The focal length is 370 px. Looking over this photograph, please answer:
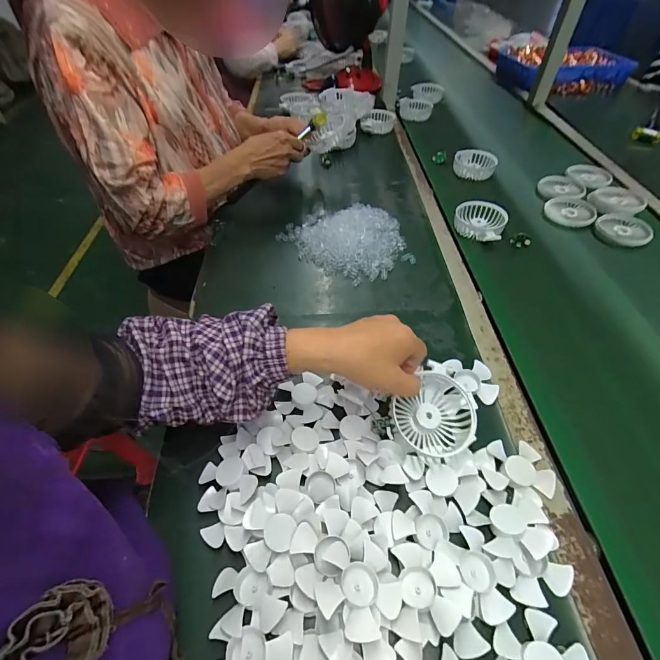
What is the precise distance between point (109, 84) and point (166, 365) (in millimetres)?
482

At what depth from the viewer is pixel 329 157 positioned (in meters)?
0.951

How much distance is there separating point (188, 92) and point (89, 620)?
2.578 feet

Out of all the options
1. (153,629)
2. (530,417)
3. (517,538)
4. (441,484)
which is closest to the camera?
(153,629)

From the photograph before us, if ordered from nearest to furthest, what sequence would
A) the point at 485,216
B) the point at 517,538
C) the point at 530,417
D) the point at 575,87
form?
1. the point at 517,538
2. the point at 530,417
3. the point at 485,216
4. the point at 575,87

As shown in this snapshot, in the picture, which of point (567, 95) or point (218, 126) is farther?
point (567, 95)

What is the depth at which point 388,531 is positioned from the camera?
1.161 feet

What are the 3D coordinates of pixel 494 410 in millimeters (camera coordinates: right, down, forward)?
(201, 99, 461)

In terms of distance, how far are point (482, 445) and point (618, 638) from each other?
0.183m

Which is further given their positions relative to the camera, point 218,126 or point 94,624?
point 218,126

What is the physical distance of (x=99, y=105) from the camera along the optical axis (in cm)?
55.4

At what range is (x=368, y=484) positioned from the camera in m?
0.398

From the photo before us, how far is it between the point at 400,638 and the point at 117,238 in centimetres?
88.8

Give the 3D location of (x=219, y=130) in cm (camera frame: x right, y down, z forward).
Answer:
(-23.0, -41.4, 78.4)

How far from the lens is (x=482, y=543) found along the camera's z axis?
0.346 m

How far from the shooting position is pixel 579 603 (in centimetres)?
33.2

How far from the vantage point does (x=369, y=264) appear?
64.5 centimetres

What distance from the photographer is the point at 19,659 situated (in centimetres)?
18.3

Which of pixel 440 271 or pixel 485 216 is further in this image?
pixel 485 216

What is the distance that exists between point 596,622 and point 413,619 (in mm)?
165

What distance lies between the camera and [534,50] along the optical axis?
1.471 m

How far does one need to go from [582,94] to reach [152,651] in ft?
6.148

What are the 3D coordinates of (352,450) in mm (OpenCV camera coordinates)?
(25, 136, 414)
